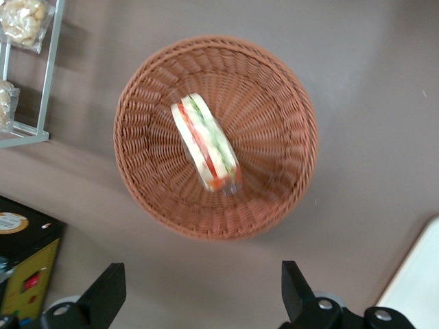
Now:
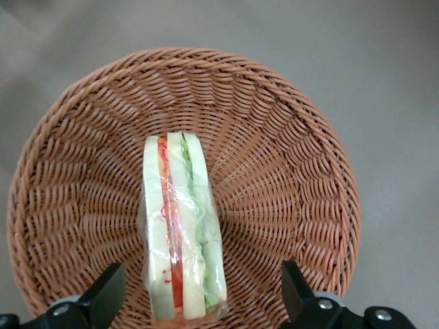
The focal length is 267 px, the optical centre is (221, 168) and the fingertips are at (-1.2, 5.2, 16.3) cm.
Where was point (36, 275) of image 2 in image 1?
[132, 175]
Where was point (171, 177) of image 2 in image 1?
[191, 121]
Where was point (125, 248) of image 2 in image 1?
[178, 164]
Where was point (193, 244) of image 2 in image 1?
[212, 147]
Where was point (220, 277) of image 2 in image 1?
[230, 158]
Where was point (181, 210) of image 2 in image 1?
[201, 135]
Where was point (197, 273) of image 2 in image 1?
[218, 159]
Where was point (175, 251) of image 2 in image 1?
[205, 153]
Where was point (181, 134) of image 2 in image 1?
[189, 97]
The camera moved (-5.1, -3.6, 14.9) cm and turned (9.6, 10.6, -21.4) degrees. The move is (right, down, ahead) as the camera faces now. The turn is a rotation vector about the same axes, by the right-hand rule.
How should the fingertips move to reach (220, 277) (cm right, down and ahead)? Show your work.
In image 1: (230, 158)
Lens distortion: small
Without the rotation = (230, 158) rotated by (-9.6, -10.6, 21.4) degrees = (176, 197)
Parallax in y = 197 − 277 = -80 px
Pixels from centre = 197 − 168 = 29 px
Depth = (focal length × move down − pixels from centre × move ahead) / parallax = (267 × (-3.6) − 29 × 14.9) / (-80) = (-961.2 − 432.1) / (-80) = -1393.3 / (-80) = 17.4 cm
Right of the camera = (x − centre x) × depth / focal length = (220 − 221) × 17.4 / 267 = -0.1 cm
Down from the camera = (y − centre y) × depth / focal length = (277 − 168) × 17.4 / 267 = 7.1 cm
From the fingertips = (right, down, depth) − fingertips = (-0.1, 7.1, 17.4) − (-1.2, 5.2, 16.3) = (1.1, 1.9, 1.1) cm
Between the fingers? no
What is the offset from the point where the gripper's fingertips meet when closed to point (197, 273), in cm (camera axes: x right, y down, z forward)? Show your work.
In image 1: (218, 159)
Lens distortion: small
Without the rotation = (218, 159) rotated by (-9.6, -10.6, 21.4) degrees = (164, 193)
Parallax in y = 193 − 273 = -80 px
Pixels from centre = 193 − 168 = 25 px
Depth = (focal length × move down − pixels from centre × move ahead) / parallax = (267 × (-3.6) − 25 × 14.9) / (-80) = (-961.2 − 372.5) / (-80) = -1333.7 / (-80) = 16.7 cm
Right of the camera = (x − centre x) × depth / focal length = (197 − 221) × 16.7 / 267 = -1.5 cm
Down from the camera = (y − centre y) × depth / focal length = (273 − 168) × 16.7 / 267 = 6.6 cm
From the fingertips = (right, down, depth) − fingertips = (-1.5, 6.6, 16.7) − (-1.2, 5.2, 16.3) = (-0.3, 1.4, 0.4) cm
Between the fingers? maybe
